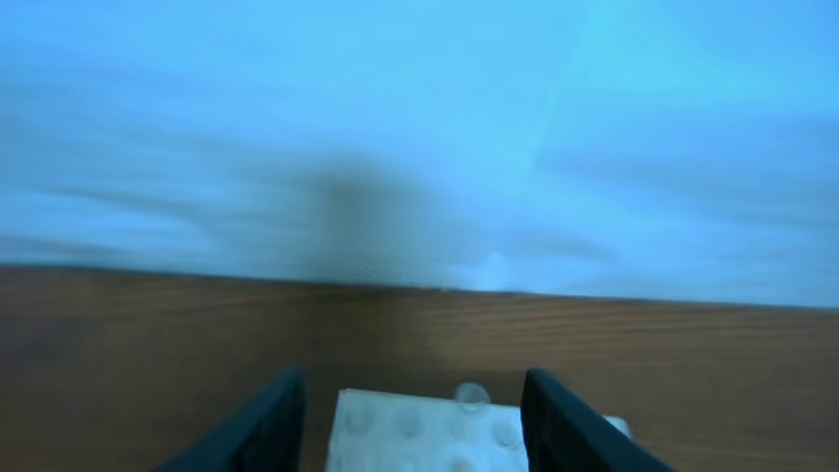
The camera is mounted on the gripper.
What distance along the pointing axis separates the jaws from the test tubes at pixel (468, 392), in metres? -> 0.125
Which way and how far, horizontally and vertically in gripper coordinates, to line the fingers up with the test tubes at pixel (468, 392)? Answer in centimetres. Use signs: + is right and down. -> +3.2, +13.1
